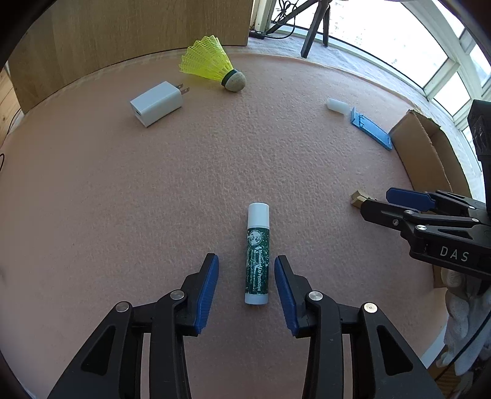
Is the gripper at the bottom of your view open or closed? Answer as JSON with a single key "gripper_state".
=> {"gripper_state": "open"}
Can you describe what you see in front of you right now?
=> I'm looking down at a brown tabletop with a few small items spread across it, including a green tube with a white cap, a yellow shuttlecock, a white power adapter and a small blue object near an open cardboard box. My own black gripper with blue-tipped fingers is at the bottom of the view. Another black gripper with blue tips reaches in from the right, near a small tan object, and there are windows at the upper right.
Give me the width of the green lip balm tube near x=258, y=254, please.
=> 1.5 centimetres
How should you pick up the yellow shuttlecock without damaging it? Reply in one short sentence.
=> Grip it gently by its rounded base so the yellow skirt isn't crushed.
